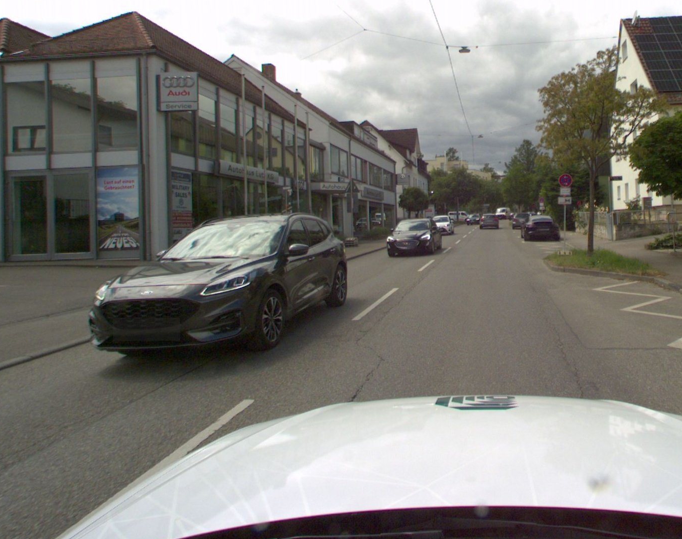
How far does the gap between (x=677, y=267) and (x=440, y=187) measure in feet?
226

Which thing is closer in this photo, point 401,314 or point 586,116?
point 401,314

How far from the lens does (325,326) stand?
699cm

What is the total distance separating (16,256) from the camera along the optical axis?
1853 centimetres

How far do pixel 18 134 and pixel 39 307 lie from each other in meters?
10.8

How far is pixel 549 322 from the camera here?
6159mm

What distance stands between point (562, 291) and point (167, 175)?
1336cm

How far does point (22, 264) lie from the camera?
55.8 ft

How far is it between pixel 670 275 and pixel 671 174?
3.61m

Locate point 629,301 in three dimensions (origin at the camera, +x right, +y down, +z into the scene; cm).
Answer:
(464, 57, 712)

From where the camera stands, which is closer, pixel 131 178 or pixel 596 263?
pixel 596 263

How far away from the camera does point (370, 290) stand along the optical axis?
10071mm

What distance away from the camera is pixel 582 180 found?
32518 mm

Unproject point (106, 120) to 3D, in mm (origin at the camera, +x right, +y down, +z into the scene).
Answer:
(-12160, -8182, 29921)

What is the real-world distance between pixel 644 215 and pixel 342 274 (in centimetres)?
2157

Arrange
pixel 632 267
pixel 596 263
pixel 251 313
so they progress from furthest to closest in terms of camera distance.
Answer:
1. pixel 596 263
2. pixel 632 267
3. pixel 251 313

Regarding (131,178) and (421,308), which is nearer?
(421,308)

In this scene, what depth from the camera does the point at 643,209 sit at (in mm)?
19159

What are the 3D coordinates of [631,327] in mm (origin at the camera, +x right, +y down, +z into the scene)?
(3636, 770, 5555)

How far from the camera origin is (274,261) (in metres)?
6.47

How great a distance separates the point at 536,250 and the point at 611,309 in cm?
1260

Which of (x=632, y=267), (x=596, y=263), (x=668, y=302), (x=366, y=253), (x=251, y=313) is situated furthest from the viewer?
(x=366, y=253)

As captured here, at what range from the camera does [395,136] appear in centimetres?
6379
